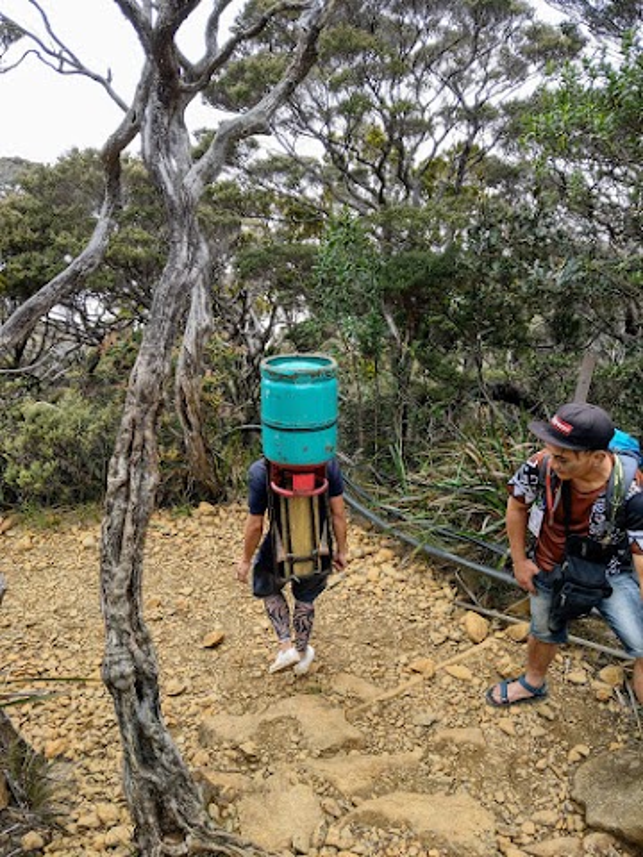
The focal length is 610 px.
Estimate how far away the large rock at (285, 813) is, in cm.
217.8
